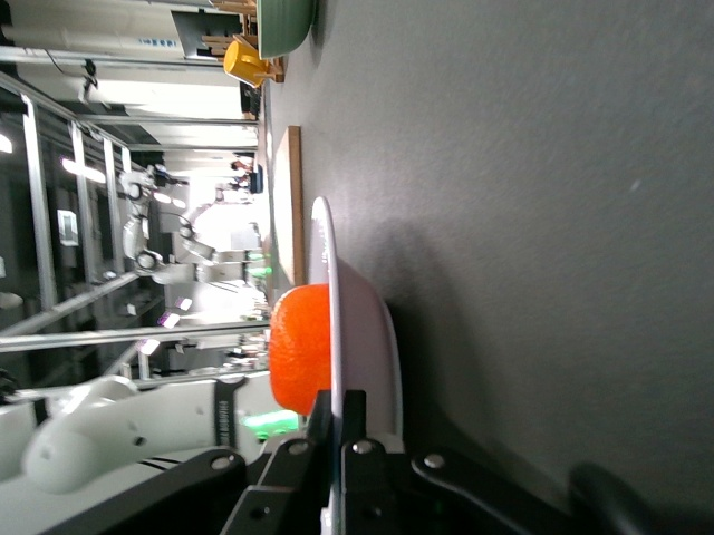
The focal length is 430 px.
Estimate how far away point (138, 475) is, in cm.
63.7
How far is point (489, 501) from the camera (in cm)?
9.4
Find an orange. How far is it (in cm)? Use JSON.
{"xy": [298, 350], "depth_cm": 18.8}
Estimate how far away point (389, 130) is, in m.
0.229
